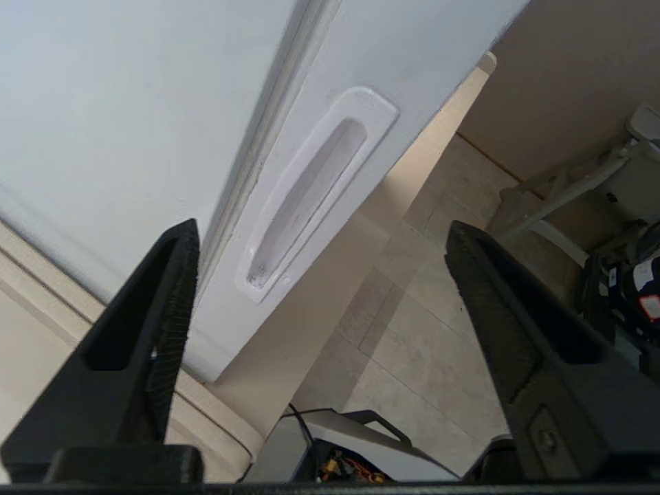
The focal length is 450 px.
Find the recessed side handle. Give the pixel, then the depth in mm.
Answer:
(313, 200), 176 mm

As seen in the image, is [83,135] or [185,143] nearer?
[185,143]

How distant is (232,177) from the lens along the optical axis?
0.597 feet

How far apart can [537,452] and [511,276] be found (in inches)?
1.53

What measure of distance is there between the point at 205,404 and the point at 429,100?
1.005 ft

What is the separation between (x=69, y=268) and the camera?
1.073 feet

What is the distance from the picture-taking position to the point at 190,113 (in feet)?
0.549

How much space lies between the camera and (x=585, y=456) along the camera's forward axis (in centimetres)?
7.7

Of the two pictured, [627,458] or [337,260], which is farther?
[337,260]

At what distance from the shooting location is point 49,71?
18.8cm

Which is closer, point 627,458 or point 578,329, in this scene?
point 627,458

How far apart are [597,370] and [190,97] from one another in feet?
0.484

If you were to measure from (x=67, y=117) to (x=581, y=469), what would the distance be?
23.1cm

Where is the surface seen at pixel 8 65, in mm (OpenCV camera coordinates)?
(-151, -86, 198)

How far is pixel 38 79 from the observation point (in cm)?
19.5

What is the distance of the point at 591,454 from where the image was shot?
0.247ft

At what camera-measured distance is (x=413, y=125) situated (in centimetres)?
14.0

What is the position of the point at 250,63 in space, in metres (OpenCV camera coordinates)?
(-0.026, -0.059, 0.143)
